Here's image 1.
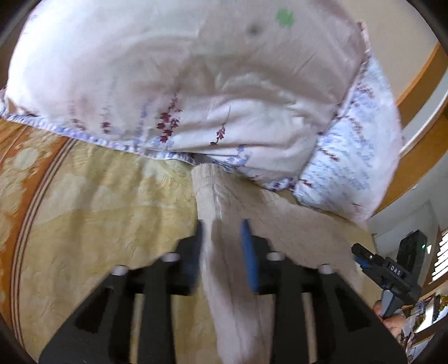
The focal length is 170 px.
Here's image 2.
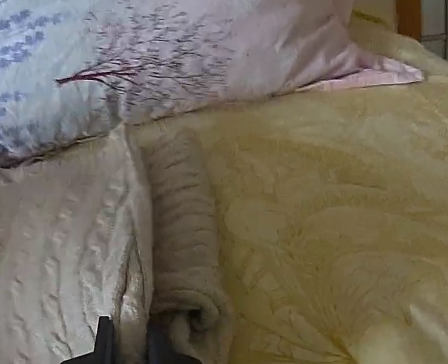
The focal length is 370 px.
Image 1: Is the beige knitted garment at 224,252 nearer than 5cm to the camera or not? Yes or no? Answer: no
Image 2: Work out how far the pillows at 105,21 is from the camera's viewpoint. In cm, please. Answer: 26.3cm
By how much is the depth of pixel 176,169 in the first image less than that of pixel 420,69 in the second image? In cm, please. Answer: 15.3cm
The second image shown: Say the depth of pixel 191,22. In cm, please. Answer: 27.2cm
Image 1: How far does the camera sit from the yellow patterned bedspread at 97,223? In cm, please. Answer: 12.7cm
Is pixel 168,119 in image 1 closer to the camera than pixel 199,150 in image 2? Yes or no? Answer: yes
